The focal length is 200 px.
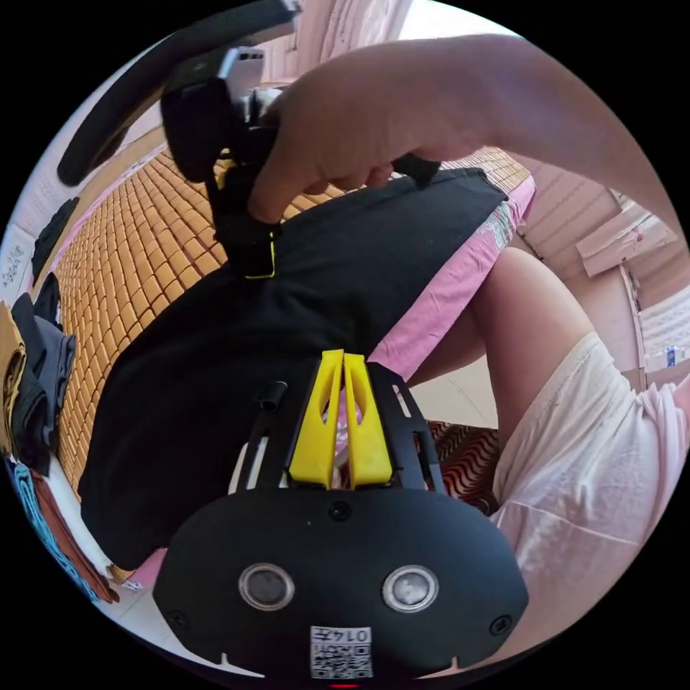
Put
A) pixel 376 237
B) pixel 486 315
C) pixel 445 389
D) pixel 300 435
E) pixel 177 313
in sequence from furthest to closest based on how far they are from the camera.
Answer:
pixel 445 389, pixel 486 315, pixel 376 237, pixel 177 313, pixel 300 435

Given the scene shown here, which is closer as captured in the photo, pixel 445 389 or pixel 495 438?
pixel 495 438

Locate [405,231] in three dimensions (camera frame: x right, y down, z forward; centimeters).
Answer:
(7.8, -16.5, 24.1)

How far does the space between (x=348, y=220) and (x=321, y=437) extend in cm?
26.0

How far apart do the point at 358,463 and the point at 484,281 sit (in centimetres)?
39.9

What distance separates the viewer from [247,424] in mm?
161

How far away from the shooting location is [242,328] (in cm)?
17.9

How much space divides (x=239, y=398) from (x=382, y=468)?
0.492 feet

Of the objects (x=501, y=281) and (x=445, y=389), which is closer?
(x=501, y=281)

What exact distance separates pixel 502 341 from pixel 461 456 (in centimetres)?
24.1

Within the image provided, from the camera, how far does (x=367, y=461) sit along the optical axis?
0.065 meters

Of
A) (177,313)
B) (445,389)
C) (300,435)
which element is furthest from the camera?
(445,389)

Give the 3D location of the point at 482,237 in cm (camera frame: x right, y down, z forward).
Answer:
(24.8, -21.0, 28.8)

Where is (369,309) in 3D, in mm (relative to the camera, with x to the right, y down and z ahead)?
(23, -44, 208)

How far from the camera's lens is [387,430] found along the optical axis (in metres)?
0.075

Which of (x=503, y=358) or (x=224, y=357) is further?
(x=503, y=358)

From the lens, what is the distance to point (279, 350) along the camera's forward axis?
0.180 m

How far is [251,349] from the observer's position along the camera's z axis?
176 millimetres

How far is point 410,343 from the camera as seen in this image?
240 millimetres

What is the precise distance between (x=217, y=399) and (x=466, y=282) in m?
0.359

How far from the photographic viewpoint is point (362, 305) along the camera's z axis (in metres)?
0.207

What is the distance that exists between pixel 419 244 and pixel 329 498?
28.6cm

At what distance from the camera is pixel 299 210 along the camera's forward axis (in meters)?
0.247
